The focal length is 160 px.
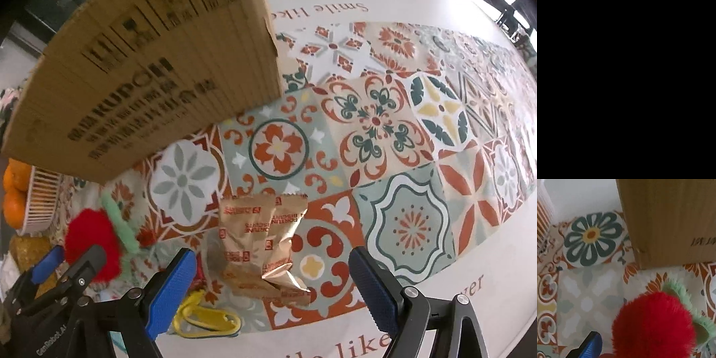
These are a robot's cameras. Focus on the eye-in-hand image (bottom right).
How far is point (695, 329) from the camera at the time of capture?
0.123 metres

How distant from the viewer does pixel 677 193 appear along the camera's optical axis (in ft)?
0.254

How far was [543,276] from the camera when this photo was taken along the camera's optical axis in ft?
0.699

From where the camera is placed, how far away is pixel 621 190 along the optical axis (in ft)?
0.258

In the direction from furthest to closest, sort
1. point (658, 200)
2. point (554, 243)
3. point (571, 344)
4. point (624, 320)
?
point (554, 243) > point (571, 344) > point (624, 320) > point (658, 200)

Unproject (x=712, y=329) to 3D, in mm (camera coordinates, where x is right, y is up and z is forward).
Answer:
(77, -54, 118)

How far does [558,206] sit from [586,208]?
0.072 metres

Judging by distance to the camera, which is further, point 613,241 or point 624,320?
point 613,241

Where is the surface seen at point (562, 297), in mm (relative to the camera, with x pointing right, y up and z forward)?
(-87, -35, 193)

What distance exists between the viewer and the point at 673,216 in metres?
0.095

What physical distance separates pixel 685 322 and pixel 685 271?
0.085 m

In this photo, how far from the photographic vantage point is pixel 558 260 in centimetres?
21.8

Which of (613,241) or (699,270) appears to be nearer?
(699,270)

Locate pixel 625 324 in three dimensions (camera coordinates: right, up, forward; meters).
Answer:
(-0.002, -0.039, 0.106)

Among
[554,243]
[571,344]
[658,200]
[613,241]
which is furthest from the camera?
[554,243]

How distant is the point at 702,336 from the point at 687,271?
8.1 centimetres

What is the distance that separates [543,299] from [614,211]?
6.52 inches

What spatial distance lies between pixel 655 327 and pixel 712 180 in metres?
0.096

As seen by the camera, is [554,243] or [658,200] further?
[554,243]

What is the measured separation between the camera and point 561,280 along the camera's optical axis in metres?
0.203

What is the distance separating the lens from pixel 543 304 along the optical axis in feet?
0.641

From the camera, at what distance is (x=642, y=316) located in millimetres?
102

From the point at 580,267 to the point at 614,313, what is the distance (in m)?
0.078
